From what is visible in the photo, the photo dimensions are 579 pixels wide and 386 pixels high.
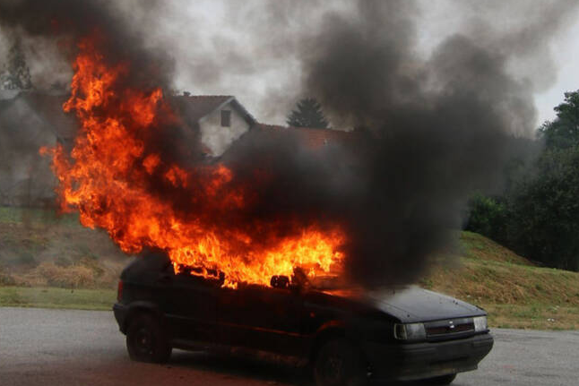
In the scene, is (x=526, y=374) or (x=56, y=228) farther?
(x=56, y=228)

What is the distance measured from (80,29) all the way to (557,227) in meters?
34.5

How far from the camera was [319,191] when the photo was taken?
1023 cm

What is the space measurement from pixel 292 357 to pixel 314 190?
2153 millimetres

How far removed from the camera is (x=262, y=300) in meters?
9.42

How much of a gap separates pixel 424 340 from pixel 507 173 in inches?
267

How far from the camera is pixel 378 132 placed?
11.0 metres

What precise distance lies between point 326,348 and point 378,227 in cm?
201

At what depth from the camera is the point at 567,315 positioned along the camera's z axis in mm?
20578

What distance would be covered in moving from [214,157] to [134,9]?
2337mm

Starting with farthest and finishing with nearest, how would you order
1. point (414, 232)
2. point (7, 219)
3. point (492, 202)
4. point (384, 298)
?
point (492, 202) → point (7, 219) → point (414, 232) → point (384, 298)

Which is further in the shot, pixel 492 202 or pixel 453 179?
pixel 492 202

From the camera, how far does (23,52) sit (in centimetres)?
1176

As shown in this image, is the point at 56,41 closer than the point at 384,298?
No

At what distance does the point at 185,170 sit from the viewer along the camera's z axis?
34.8 feet

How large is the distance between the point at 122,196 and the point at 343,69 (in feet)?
11.2

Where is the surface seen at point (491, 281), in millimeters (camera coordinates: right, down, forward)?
(7108, 3120, 29293)

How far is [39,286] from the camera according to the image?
21385mm

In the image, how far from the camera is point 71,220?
1955cm

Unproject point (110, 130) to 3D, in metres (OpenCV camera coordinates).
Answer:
(-2.33, -0.82, 10.97)

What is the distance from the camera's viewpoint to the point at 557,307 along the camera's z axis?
23984 mm

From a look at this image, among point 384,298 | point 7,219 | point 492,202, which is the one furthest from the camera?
point 492,202

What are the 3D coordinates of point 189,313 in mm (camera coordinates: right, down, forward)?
(-1183, 1433, 10067)
